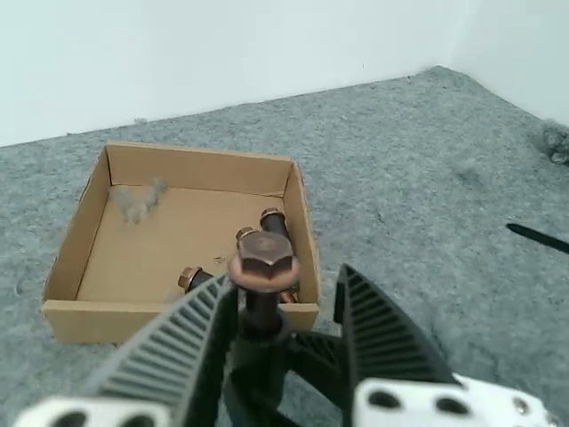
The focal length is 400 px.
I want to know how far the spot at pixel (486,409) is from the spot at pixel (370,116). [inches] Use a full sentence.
The spot at pixel (486,409) and the spot at pixel (370,116) are 19.9 in apart.
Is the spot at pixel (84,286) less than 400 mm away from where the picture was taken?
Yes
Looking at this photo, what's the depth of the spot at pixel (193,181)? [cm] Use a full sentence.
From the viewpoint of this photo, the spot at pixel (193,181) is 38.1 cm away.
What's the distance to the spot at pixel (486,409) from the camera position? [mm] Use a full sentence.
Looking through the camera, the spot at pixel (486,409) is about 71 mm away.
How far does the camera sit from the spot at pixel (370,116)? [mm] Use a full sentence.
The range from the camera to the spot at pixel (370,116) is 543 mm.
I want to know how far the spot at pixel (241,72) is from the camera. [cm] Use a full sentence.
From where the picture was taken, the spot at pixel (241,72) is about 53.4 cm away.
